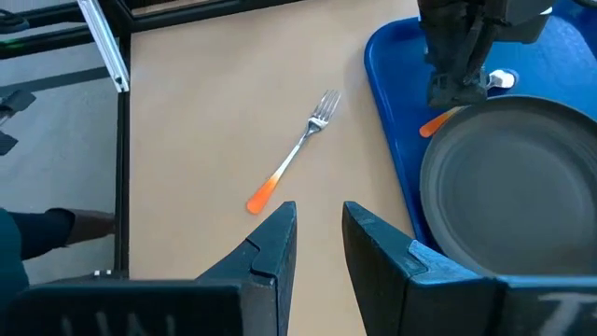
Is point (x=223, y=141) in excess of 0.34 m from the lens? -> Yes.
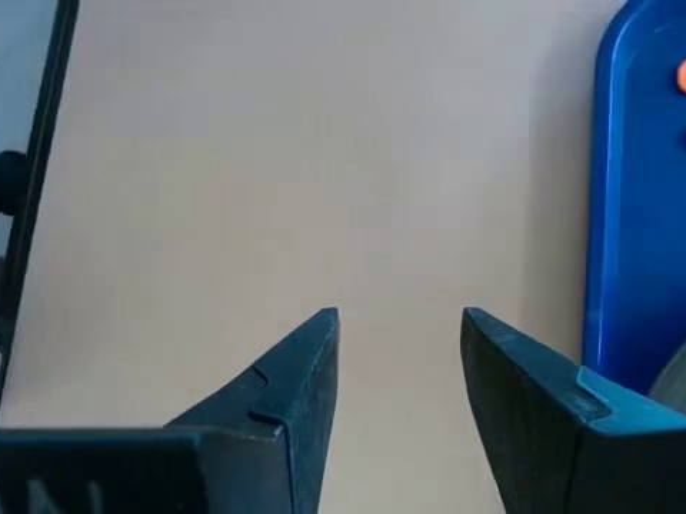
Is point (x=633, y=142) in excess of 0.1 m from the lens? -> Yes.
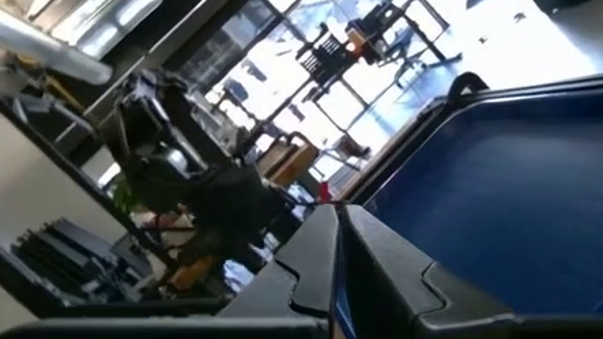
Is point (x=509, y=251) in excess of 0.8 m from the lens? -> No.
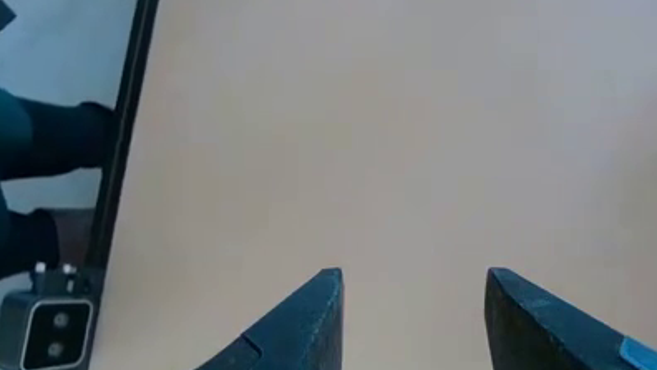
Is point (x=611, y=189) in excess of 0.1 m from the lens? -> Yes.
